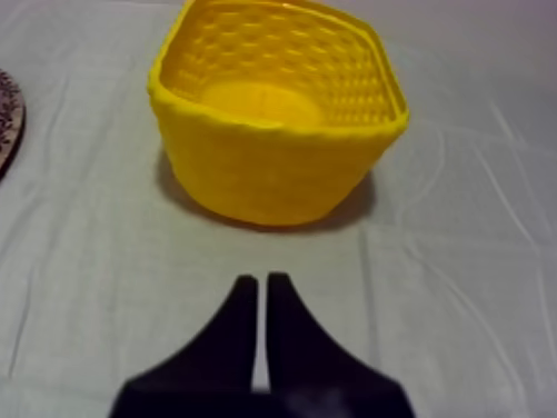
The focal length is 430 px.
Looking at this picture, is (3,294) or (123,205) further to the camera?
(123,205)

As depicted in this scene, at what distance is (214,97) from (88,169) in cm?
14.7

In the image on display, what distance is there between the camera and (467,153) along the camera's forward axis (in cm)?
45.3

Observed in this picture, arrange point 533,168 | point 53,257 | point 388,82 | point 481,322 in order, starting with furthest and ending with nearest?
point 533,168, point 388,82, point 481,322, point 53,257

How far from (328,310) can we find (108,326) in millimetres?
149

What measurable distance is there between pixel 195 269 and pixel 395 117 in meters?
0.179

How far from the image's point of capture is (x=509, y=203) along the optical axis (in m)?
0.410

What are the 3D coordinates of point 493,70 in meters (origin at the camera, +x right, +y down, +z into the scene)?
(0.356, -0.230, 0.628)

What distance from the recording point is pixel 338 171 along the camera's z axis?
282mm

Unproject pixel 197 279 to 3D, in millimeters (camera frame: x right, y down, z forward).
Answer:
(-56, 48, 291)

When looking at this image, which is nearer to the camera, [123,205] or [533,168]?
[123,205]

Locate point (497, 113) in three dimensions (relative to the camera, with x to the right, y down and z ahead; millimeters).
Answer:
(302, -132, 533)

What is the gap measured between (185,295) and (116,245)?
0.065 meters

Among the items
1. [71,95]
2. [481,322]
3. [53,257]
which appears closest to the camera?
[53,257]

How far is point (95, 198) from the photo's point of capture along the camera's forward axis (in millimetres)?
319

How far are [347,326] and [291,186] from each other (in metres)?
0.103

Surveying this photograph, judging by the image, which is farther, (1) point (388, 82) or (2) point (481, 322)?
(1) point (388, 82)

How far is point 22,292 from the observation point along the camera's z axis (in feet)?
0.836

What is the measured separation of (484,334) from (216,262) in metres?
0.214

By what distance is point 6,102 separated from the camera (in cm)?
36.1

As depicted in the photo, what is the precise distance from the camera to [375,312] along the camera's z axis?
0.983 ft

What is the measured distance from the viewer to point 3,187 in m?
0.308

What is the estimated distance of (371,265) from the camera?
327 millimetres
